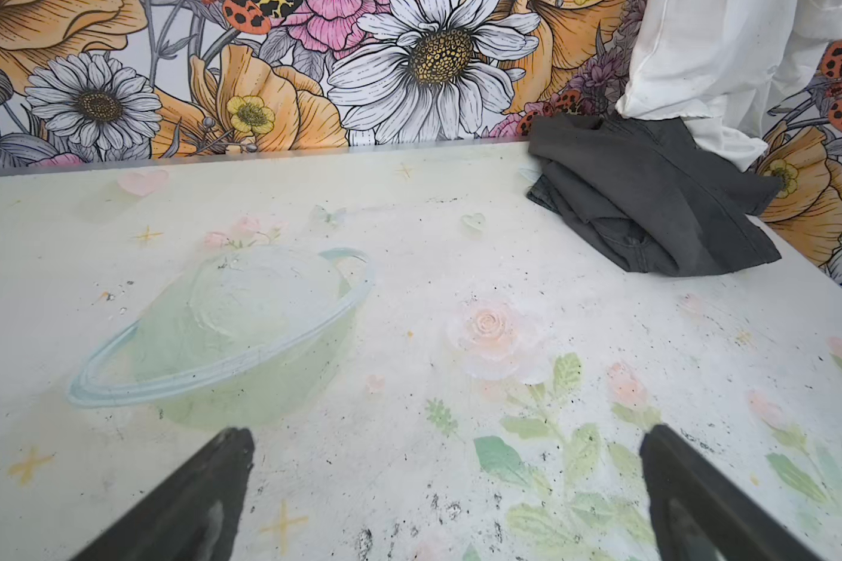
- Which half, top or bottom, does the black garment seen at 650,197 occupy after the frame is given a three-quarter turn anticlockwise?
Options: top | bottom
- bottom
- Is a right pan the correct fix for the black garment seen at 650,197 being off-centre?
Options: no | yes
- yes
